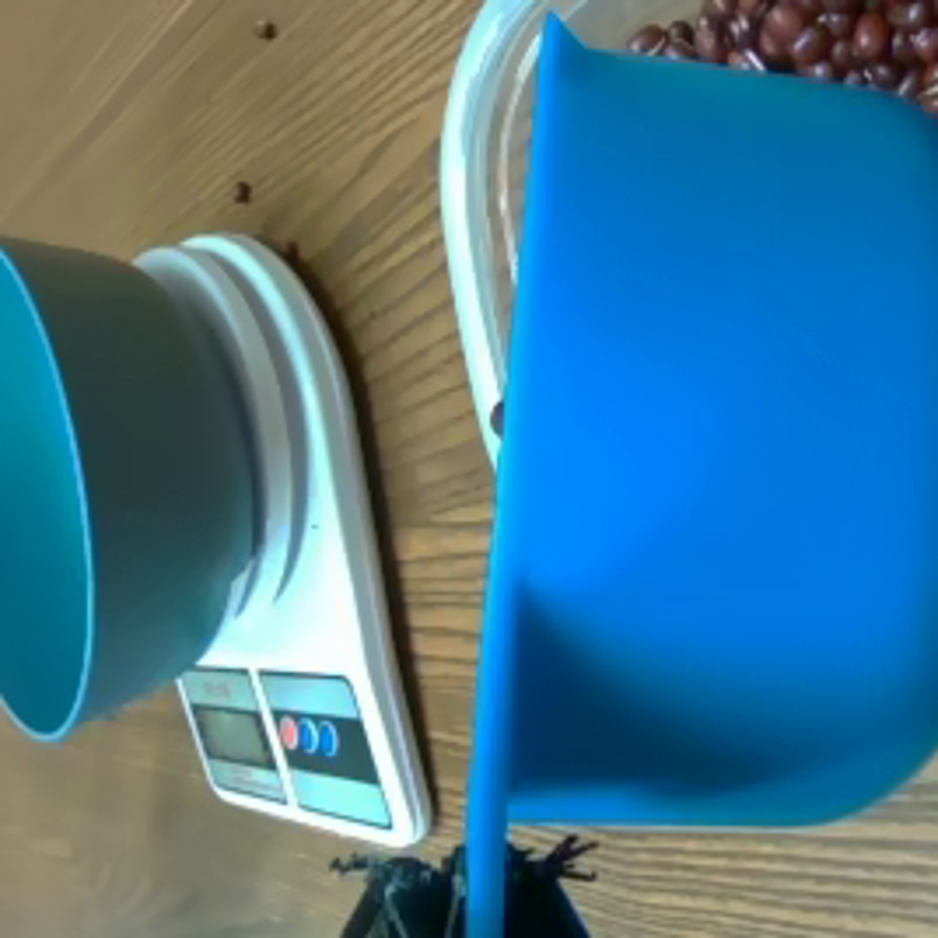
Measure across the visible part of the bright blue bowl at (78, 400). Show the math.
True size ≈ 13.7 cm
Opposite edges: (33, 243), (145, 692)
Size in the image = sqrt((145 - 33)^2 + (692 - 243)^2) = 463 px
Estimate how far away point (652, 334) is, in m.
0.10
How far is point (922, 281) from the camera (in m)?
0.10
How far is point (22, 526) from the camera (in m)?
0.44
